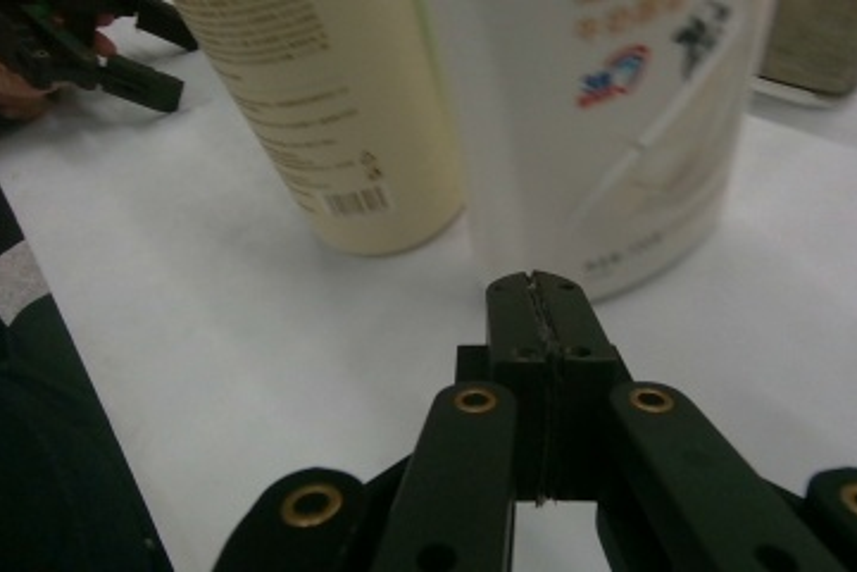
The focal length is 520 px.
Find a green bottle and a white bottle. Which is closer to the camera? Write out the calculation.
Green bottle: pixel (324, 117), depth ≈ 16.4 cm
White bottle: pixel (612, 132), depth ≈ 13.7 cm
Compare the depths: 13.7 < 16.4
Closer to the camera: white bottle
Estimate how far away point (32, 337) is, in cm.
32.4
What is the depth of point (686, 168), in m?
0.16
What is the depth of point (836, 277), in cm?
17.9
